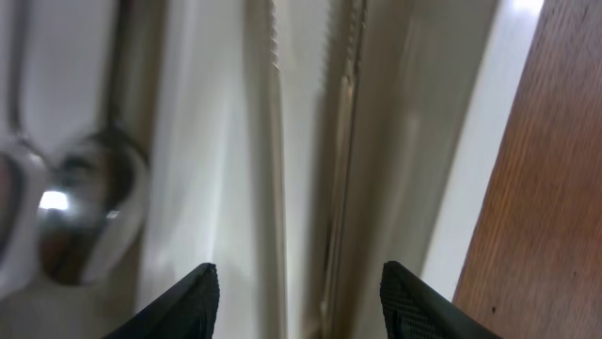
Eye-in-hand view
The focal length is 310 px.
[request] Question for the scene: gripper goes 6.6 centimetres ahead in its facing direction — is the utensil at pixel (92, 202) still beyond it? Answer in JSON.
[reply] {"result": false}
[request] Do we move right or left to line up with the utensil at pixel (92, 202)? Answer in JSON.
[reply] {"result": "left"}
